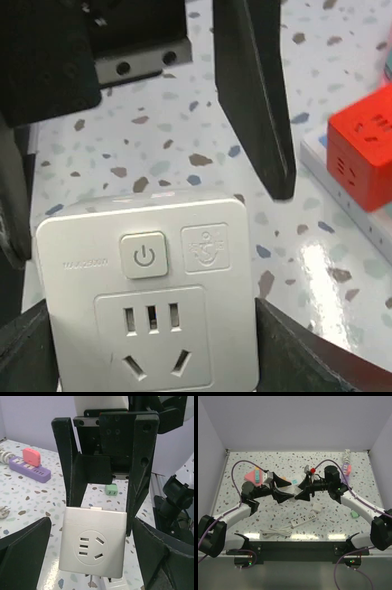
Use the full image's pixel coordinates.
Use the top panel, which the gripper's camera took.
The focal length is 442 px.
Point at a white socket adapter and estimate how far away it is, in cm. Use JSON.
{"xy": [147, 306], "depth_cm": 12.4}
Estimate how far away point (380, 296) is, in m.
0.34
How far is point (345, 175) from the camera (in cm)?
34.4
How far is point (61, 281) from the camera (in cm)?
12.2
